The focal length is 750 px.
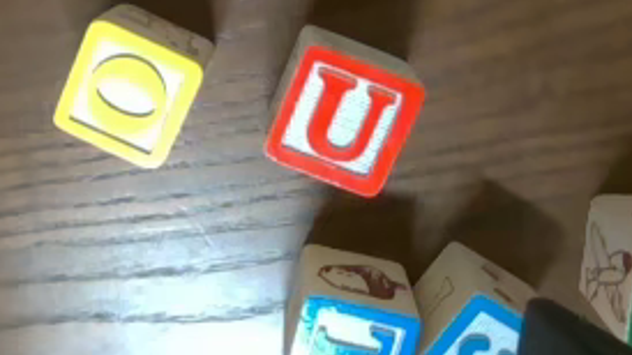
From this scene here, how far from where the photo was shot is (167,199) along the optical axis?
21.8 cm

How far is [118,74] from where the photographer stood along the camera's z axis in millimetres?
173

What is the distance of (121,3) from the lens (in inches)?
7.76

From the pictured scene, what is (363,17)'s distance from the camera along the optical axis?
20.2cm

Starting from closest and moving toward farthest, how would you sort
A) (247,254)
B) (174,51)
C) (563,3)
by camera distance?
1. (174,51)
2. (563,3)
3. (247,254)

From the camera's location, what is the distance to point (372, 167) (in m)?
0.184

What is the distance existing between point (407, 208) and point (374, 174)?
0.128ft

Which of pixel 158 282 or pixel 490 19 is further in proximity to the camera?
pixel 158 282

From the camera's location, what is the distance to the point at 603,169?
220 mm

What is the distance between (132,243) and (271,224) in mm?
42

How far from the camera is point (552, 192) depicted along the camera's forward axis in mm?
221

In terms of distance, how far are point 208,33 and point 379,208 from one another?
70 millimetres

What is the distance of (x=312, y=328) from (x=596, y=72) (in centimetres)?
10.1

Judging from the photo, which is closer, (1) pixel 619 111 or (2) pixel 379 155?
(2) pixel 379 155

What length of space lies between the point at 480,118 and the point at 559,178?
0.092 feet

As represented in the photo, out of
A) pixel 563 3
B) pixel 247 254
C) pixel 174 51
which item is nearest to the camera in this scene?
pixel 174 51

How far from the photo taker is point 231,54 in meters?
0.204

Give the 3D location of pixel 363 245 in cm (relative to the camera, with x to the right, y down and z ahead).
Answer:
(1.3, 1.9, 22.4)

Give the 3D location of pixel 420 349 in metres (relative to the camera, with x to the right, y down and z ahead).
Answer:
(0.026, 0.044, 0.205)

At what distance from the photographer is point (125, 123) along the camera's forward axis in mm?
178

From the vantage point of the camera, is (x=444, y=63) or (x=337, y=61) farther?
(x=444, y=63)

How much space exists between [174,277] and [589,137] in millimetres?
124

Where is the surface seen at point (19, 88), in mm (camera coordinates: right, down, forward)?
(-85, -25, 204)
